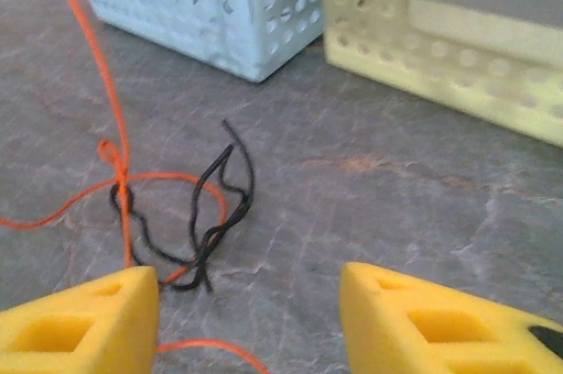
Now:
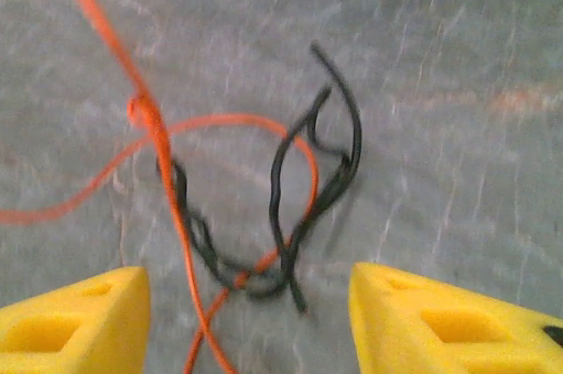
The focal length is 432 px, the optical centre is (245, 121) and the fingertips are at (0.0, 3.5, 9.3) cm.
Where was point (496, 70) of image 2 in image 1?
[344, 146]
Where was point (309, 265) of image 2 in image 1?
[216, 268]
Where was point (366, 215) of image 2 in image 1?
[257, 235]
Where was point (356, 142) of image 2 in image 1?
[251, 184]
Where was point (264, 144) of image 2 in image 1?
[188, 194]
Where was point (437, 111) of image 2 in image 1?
[307, 170]
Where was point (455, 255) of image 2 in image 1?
[314, 258]
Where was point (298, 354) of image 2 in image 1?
[205, 329]
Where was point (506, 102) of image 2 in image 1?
[349, 165]
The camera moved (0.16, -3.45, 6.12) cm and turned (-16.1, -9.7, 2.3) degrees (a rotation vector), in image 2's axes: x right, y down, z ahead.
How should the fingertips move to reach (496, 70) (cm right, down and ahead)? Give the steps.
Same point in image 1: (344, 146)
Lens distortion: small
Without the rotation = (344, 146) rotated by (16.1, 9.7, -2.3) degrees = (428, 15)
Parallax in x = 428 - 496 = -68 px
Pixels from centre = 428 - 245 = 183 px
Depth = (focal length · move right - pixels from centre · move ahead) / parallax = (432 · 0.16 - 183 · 6.12) / (-68) = (69.12 - 1119.96) / (-68) = -1050.84 / (-68) = 15.5 cm
Right of the camera = (x - centre x) · depth / focal length = (496 - 245) · 15.5 / 432 = 9.0 cm
Down from the camera = (y - centre y) · depth / focal length = (70 - 121) · 15.5 / 432 = -1.8 cm
Offset = (right, down, depth) - fingertips = (9.0, -1.8, 15.5) - (0.0, 3.5, 9.3) = (9.0, -5.3, 6.2) cm
Between the fingers? no
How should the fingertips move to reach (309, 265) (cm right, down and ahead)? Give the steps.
Same point in image 1: (216, 268)
Lens distortion: small
Without the rotation = (216, 268) rotated by (16.1, 9.7, -2.3) degrees = (293, 141)
Parallax in y = 141 - 265 = -124 px
Pixels from centre = 141 - 121 = 20 px
Depth = (focal length · move down - pixels from centre · move ahead) / parallax = (432 · (-3.45) - 20 · 6.12) / (-124) = (-1490.4 - 122.4) / (-124) = -1612.8 / (-124) = 13.0 cm
Right of the camera = (x - centre x) · depth / focal length = (309 - 245) · 13.0 / 432 = 1.9 cm
Down from the camera = (y - centre y) · depth / focal length = (265 - 121) · 13.0 / 432 = 4.3 cm
Offset = (right, down, depth) - fingertips = (1.9, 4.3, 13.0) - (0.0, 3.5, 9.3) = (1.9, 0.8, 3.7) cm
Between the fingers? no
